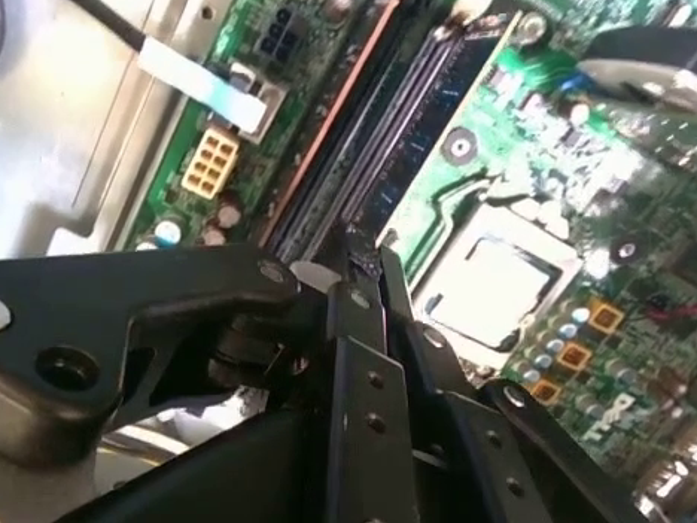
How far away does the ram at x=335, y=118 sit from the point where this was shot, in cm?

17.4

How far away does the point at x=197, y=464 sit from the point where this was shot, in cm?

7.1

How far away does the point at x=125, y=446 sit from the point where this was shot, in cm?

22.3

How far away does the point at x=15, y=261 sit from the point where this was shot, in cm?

8.2

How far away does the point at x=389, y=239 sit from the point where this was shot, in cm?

19.8

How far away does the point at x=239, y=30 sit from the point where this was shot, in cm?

17.1

